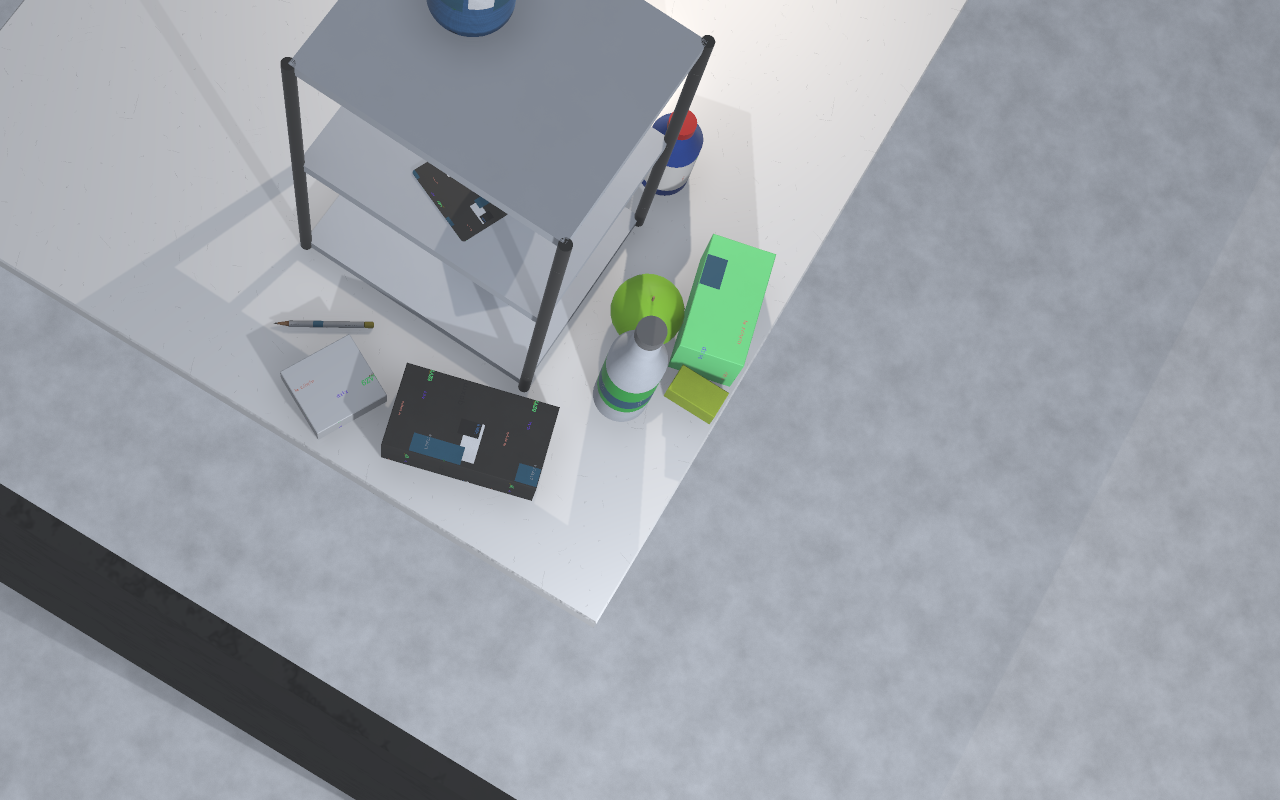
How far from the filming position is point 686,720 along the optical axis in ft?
8.672

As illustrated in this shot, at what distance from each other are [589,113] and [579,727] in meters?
1.277

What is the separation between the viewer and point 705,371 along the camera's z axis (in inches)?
76.96

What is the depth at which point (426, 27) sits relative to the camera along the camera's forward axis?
1560 mm

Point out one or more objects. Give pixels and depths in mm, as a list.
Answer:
- box [333, 386]: 1893 mm

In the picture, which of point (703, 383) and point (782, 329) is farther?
point (782, 329)

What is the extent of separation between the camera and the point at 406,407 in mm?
1865

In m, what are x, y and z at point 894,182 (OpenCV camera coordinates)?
(0.404, -0.345, 2.912)

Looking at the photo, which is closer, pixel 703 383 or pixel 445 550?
pixel 703 383

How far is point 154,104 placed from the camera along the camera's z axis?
1.974 m

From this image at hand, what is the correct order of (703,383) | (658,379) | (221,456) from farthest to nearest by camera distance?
(221,456) > (703,383) > (658,379)

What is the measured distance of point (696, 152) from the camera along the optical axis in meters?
1.940

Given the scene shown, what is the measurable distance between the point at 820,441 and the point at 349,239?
3.421 feet

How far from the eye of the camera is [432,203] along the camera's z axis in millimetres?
1746

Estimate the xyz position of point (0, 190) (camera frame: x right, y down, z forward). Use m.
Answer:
(-0.671, -0.220, 1.925)

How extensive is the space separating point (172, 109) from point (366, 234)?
0.253 metres

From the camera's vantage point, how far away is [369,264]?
1945 mm

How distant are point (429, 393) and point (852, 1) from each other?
0.695 metres
